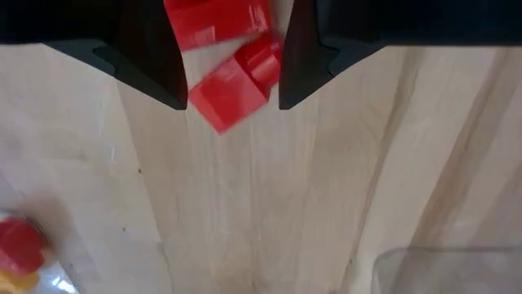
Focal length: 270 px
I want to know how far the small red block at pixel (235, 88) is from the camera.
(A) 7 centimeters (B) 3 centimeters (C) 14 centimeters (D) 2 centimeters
(C) 14 centimeters
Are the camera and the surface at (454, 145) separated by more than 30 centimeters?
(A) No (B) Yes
(A) No
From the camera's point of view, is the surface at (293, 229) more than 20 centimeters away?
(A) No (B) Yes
(B) Yes
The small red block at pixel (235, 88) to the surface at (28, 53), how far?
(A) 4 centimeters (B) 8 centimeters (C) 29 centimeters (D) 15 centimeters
(D) 15 centimeters
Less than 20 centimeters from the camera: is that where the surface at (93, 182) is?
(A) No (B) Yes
(A) No
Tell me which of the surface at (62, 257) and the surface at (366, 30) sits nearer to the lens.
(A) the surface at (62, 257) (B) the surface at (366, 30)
(B) the surface at (366, 30)
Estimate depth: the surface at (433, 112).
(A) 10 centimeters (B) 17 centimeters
(B) 17 centimeters
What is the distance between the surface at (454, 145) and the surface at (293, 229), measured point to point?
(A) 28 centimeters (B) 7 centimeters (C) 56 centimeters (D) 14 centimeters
(D) 14 centimeters
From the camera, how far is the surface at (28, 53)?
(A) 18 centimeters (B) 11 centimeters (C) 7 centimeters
(A) 18 centimeters
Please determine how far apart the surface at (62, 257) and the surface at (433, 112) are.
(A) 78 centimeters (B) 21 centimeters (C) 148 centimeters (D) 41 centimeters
(D) 41 centimeters
